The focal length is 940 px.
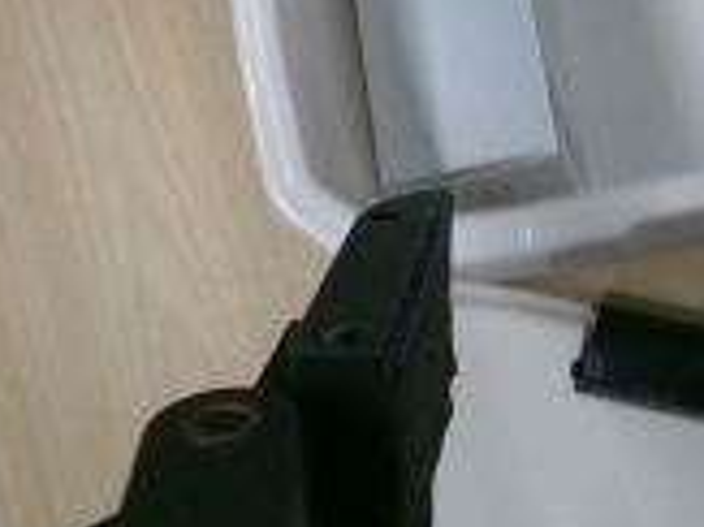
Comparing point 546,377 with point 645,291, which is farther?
point 645,291

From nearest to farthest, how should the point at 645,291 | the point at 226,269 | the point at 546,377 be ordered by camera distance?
the point at 546,377, the point at 645,291, the point at 226,269

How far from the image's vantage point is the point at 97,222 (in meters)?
0.299

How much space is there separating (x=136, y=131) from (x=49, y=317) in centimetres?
6.0

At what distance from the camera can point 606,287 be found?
0.257 metres

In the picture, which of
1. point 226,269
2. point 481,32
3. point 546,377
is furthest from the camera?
point 226,269

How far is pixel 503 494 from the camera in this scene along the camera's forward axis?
0.760 ft

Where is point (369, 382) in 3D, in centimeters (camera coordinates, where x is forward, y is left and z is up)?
(7.0, -0.2, -0.9)

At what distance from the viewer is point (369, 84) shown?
0.185m

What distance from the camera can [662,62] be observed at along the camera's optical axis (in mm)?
256

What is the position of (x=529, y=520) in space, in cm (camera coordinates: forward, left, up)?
(22.9, -4.3, -6.2)

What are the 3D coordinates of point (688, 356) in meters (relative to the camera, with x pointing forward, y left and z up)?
(0.221, -0.082, -0.023)

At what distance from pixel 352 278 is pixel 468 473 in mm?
164

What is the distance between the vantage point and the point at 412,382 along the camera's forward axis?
0.243 ft

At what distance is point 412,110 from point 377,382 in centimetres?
11.9

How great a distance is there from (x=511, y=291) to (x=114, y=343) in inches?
4.70

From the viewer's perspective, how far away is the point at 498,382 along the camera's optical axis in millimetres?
235

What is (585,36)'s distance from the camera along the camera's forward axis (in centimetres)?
26.3

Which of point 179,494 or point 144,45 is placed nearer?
point 179,494

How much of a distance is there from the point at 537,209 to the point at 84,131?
0.662ft

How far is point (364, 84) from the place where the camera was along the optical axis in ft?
0.625

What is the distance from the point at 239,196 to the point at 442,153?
12.0cm

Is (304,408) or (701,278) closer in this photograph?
(304,408)
